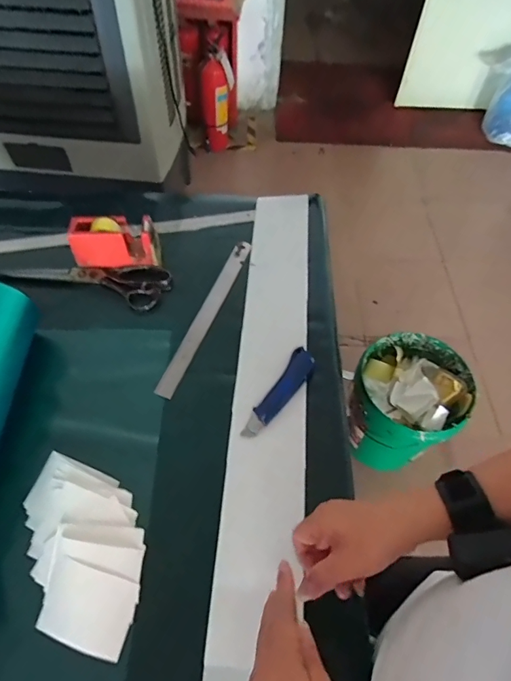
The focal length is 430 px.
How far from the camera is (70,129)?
1.278 metres

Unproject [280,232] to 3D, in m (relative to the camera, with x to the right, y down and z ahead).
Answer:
(0.045, -0.193, 0.773)

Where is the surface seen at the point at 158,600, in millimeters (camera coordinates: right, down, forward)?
(-108, 289, 482)

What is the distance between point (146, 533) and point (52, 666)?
0.498ft

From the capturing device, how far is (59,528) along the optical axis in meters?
0.495

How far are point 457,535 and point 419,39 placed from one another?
8.411 ft

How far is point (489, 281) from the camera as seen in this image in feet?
5.632

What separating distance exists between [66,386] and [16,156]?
43.47 inches

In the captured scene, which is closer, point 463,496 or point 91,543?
point 463,496

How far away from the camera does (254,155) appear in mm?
2121

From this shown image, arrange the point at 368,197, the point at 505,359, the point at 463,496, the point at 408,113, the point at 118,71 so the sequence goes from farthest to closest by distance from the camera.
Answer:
the point at 408,113 > the point at 368,197 > the point at 505,359 > the point at 118,71 > the point at 463,496

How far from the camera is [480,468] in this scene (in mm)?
419

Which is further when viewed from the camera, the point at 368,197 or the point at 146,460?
the point at 368,197

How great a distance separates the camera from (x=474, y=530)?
369 mm

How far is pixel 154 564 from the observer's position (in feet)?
1.638

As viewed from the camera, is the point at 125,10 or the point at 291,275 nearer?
the point at 291,275

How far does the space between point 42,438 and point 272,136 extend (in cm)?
235.7

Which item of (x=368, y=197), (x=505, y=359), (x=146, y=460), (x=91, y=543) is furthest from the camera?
(x=368, y=197)

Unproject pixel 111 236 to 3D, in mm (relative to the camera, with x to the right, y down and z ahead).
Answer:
(-227, -164, 685)

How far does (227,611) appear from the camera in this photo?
18.34 inches

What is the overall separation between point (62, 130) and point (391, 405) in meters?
1.225

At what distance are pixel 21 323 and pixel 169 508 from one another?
1.037 feet

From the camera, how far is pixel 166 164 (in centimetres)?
140.3
